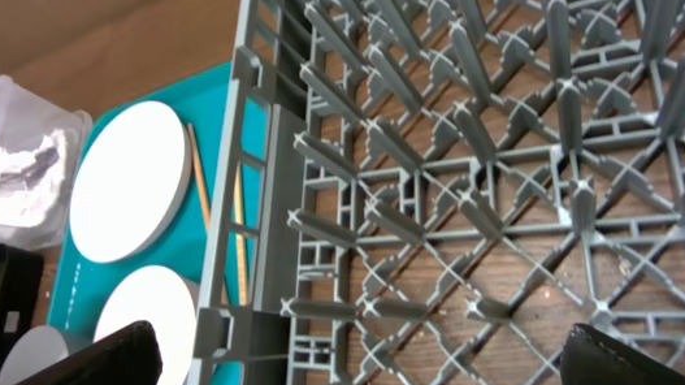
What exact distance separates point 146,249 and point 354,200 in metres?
0.25

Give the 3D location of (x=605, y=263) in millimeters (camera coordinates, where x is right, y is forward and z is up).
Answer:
(154, 240, -42)

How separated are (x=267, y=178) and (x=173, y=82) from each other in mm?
288

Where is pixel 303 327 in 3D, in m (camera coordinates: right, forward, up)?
(-0.030, 0.326, -0.103)

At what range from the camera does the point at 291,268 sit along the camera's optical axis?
0.33m

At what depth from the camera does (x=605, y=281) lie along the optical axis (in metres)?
0.24

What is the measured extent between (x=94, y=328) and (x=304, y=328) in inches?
10.58

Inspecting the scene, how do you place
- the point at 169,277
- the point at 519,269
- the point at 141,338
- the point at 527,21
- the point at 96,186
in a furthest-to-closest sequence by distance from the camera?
1. the point at 96,186
2. the point at 169,277
3. the point at 527,21
4. the point at 519,269
5. the point at 141,338

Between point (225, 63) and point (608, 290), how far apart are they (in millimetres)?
402

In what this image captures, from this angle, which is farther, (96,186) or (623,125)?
(96,186)

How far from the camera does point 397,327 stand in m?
0.29

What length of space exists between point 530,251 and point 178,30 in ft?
1.68

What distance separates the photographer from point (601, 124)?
25.6cm

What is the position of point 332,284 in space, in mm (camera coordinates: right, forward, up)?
(-8, 327, -71)

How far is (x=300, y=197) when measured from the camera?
34.6cm

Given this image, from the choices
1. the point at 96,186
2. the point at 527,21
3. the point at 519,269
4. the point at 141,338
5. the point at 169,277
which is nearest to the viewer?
the point at 141,338

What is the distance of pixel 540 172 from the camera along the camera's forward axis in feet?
0.87

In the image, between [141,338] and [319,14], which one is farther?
[319,14]

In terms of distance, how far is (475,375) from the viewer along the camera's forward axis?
9.92 inches

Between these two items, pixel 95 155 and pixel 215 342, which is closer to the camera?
pixel 215 342

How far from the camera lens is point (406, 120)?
330 mm

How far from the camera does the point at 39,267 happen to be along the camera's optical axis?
1.764 feet

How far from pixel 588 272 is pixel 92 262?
49.7cm
